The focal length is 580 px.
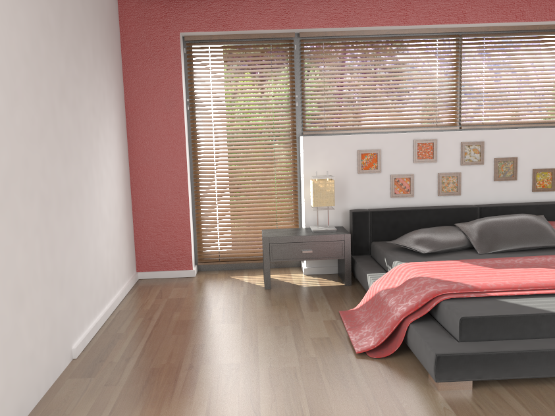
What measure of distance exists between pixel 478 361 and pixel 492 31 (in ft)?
11.7

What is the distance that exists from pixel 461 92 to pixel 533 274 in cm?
239

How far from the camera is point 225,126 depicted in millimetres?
5272

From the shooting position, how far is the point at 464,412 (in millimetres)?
2518

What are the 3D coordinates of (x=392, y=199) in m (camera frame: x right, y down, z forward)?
(1.00, -0.08, 5.08)

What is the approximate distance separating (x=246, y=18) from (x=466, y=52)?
77.4 inches

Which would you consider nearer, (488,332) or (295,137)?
(488,332)

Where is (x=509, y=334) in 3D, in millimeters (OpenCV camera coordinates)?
(1134, 619, 2852)

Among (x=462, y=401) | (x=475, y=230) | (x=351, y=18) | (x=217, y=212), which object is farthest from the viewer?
(x=217, y=212)

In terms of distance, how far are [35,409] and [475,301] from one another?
2244 millimetres

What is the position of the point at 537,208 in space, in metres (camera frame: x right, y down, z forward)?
(2.19, 0.00, 4.96)

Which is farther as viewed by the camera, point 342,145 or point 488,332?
point 342,145

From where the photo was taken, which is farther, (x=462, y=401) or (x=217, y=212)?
(x=217, y=212)

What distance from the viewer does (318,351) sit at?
10.8 ft

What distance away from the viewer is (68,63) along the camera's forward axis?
3.44m

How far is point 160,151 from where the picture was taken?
504 centimetres

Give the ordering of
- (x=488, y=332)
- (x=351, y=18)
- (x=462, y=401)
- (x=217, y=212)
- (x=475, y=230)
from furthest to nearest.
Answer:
1. (x=217, y=212)
2. (x=351, y=18)
3. (x=475, y=230)
4. (x=488, y=332)
5. (x=462, y=401)

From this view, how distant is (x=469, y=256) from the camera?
421 centimetres

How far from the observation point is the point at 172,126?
502 centimetres

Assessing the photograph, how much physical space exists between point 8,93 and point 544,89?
4.56 m

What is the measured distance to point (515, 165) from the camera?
5087mm

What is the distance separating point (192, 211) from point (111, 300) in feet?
4.41

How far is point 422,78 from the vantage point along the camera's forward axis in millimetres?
5238
